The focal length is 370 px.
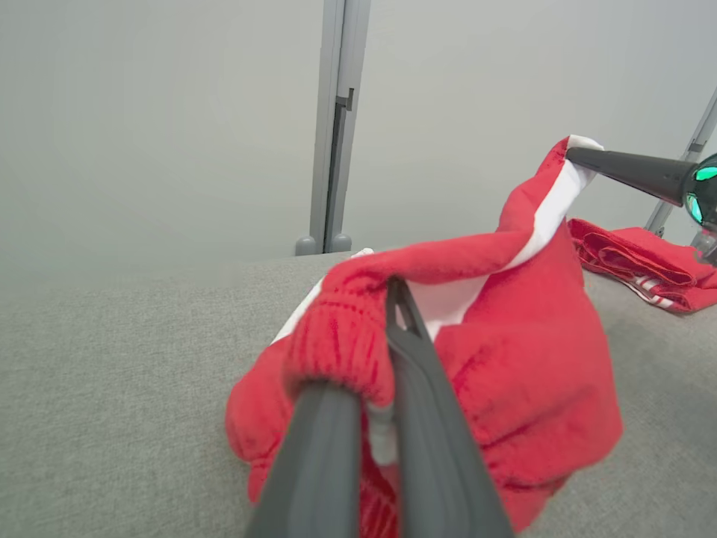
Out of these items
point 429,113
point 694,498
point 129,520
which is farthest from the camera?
point 429,113

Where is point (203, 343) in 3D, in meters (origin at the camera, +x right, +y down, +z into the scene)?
(-0.105, 0.051, 0.258)

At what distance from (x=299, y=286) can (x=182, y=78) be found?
366 millimetres

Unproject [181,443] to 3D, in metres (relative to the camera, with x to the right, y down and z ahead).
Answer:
(-0.089, 0.089, 0.193)

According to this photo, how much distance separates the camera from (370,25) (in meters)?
0.54

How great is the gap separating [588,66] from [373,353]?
907 mm

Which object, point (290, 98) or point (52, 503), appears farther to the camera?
point (290, 98)

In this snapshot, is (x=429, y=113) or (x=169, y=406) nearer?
(x=169, y=406)

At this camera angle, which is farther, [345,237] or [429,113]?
[345,237]

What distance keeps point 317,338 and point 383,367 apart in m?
0.01

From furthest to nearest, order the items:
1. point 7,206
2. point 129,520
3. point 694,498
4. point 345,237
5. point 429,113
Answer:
point 345,237 > point 429,113 > point 7,206 > point 694,498 > point 129,520

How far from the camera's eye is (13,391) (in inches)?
8.36

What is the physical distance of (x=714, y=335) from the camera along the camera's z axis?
1.090 ft

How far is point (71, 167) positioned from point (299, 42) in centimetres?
35.8

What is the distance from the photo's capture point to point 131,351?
0.810 feet

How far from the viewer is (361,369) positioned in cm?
6.9

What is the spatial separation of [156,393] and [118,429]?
26 mm

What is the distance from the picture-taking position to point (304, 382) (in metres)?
0.07

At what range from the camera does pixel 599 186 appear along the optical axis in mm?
890

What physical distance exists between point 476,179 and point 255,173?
17.83 inches

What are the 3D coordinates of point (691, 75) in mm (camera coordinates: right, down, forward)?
(829, -483, 815)

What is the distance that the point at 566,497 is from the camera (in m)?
0.18

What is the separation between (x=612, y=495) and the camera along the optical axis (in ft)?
0.61
